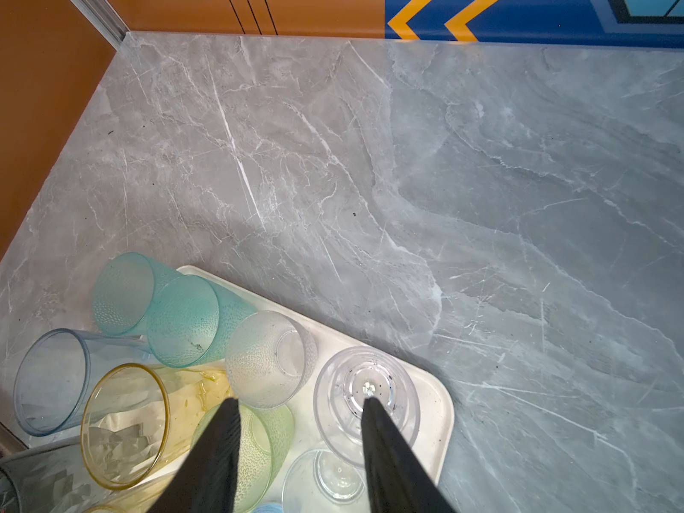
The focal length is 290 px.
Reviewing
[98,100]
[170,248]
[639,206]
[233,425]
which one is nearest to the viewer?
[233,425]

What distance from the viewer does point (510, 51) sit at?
1.350ft

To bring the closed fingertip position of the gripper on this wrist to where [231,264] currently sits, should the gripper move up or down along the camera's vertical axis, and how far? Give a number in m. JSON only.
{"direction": "up", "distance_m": 0.037}

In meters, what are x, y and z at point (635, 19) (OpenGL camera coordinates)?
(0.344, 0.265, -0.384)

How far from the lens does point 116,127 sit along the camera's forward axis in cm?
49.7

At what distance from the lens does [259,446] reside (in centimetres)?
23.0

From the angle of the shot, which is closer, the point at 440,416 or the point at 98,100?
the point at 440,416

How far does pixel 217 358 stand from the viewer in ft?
0.852

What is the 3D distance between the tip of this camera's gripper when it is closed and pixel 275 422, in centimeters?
18.2

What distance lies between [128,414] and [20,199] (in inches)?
24.16

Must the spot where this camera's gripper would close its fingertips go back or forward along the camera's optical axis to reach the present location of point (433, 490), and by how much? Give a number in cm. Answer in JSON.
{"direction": "back", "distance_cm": 3.0}

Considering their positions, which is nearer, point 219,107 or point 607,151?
point 607,151

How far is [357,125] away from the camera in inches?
16.42

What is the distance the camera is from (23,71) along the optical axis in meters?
0.467

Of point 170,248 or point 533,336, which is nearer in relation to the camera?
point 533,336

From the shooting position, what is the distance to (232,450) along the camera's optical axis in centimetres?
8.2

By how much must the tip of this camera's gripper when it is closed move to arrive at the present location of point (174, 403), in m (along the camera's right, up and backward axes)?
(-0.121, -0.062, -0.123)

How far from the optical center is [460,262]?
34.9 cm

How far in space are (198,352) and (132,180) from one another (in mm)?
381

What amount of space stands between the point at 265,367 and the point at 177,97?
0.501 metres

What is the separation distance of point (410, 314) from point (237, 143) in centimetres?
35.1

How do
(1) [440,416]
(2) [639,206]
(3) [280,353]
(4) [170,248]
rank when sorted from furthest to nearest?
(4) [170,248], (2) [639,206], (1) [440,416], (3) [280,353]

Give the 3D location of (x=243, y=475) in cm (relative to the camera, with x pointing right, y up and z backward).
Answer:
(-7.9, -16.3, -22.6)

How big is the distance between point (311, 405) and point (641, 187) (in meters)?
0.413

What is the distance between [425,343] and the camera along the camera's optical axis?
33.2cm

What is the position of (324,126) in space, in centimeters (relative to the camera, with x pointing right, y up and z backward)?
(-2.8, 18.2, -42.5)

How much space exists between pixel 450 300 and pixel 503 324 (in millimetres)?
54
